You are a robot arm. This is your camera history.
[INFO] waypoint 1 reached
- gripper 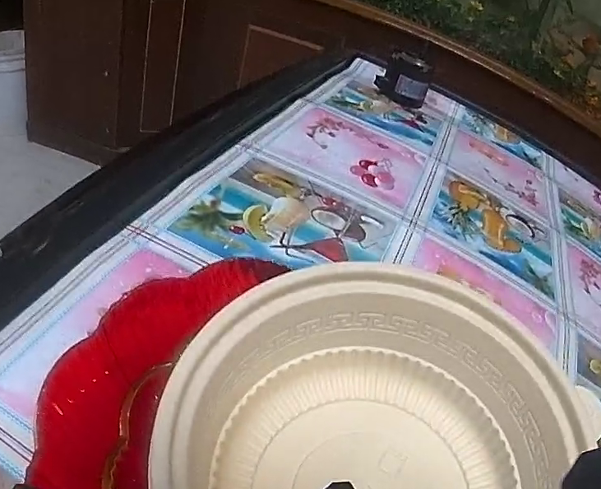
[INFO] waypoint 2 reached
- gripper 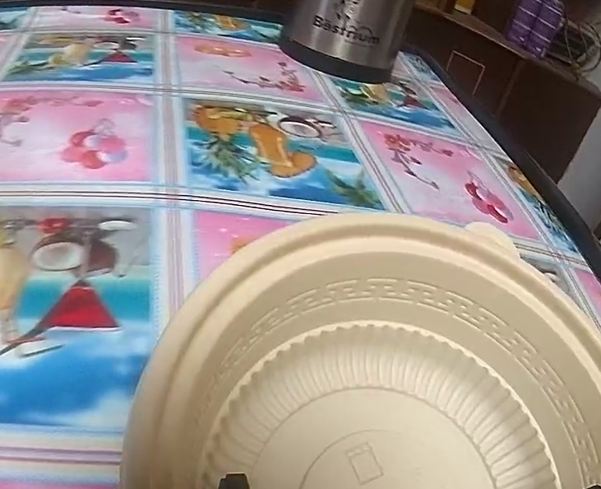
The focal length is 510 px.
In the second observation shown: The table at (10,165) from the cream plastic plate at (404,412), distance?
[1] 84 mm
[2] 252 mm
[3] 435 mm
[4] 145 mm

2

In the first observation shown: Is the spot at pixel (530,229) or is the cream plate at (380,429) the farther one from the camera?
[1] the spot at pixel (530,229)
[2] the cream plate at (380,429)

1

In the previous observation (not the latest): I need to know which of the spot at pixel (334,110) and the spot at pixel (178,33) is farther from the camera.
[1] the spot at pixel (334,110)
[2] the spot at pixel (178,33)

2

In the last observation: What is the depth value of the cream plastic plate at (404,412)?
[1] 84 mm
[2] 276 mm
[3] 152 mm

3

